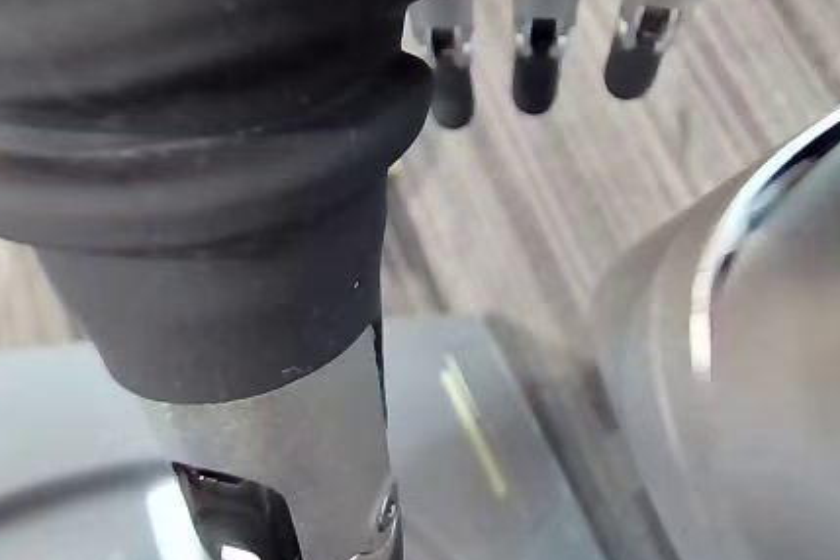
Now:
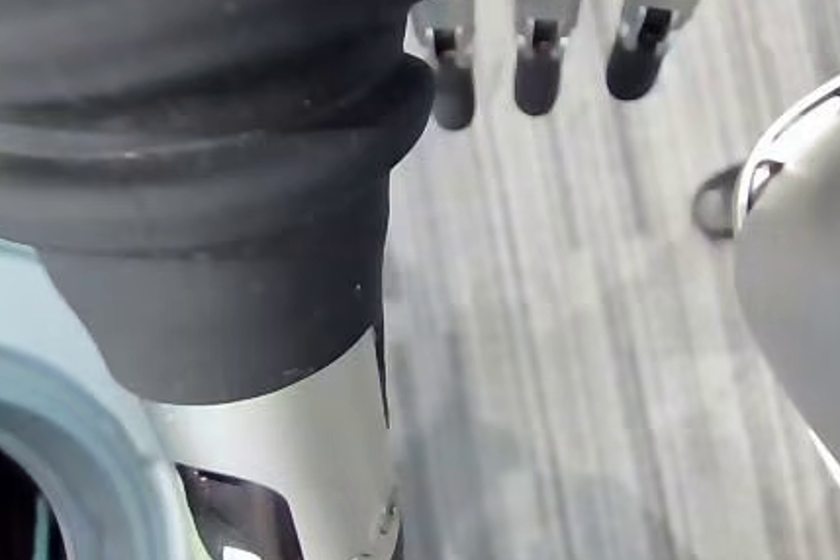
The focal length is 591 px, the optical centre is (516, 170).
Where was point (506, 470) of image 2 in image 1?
out of view
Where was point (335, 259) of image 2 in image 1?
on the gripper
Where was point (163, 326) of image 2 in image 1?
on the gripper
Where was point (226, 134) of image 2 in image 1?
on the gripper
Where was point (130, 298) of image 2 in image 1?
on the gripper
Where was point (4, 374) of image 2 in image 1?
out of view
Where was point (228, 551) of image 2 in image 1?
on the gripper
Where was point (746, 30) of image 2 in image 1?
out of view
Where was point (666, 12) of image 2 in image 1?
on the gripper
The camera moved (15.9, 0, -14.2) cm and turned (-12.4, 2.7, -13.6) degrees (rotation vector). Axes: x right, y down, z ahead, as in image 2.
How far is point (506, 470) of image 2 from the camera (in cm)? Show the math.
Same point in image 1: out of view, so can't triangulate
Depth by eye: about 69.7 cm
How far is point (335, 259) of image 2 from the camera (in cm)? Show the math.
Same point in image 1: it moves with the camera, so can't triangulate
Depth by eye: about 7.3 cm
